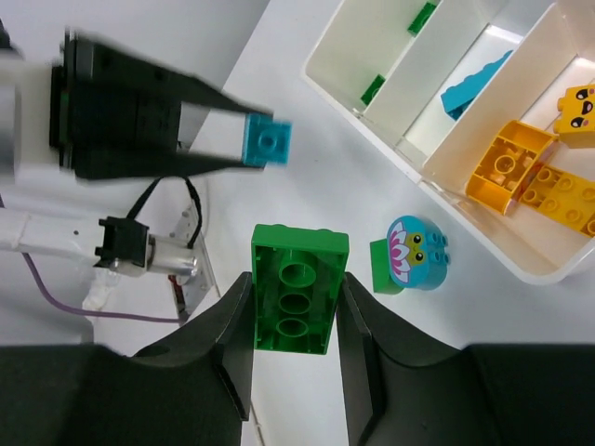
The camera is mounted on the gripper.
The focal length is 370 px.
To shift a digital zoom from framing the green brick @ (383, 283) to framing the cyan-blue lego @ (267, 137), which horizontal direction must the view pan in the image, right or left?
Left
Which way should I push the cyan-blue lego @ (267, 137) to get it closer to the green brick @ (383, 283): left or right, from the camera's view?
Right
